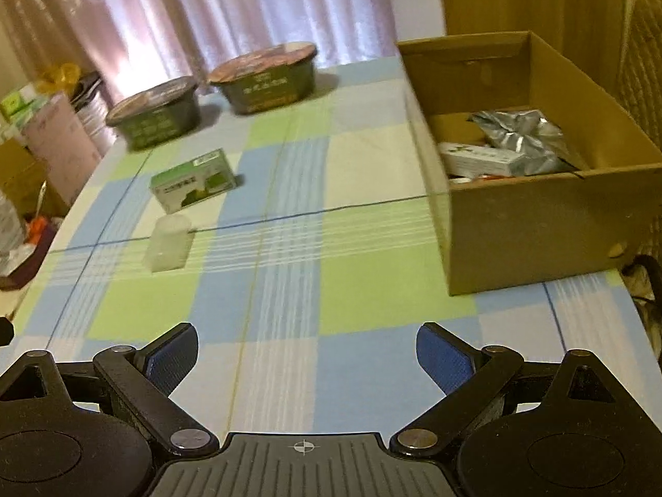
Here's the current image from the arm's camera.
Where is the green carton at x=190, y=182 relative to the cardboard container at x=512, y=232 in the image, left or right?
Answer: left
Camera-relative depth: does the cardboard container at x=512, y=232 move closer or farther to get to the green carton at x=190, y=182?
Answer: farther
In this gripper camera view, is the green carton at x=190, y=182 narrow enough to fit between fingers that open to 4 in? Yes or no?
Answer: yes
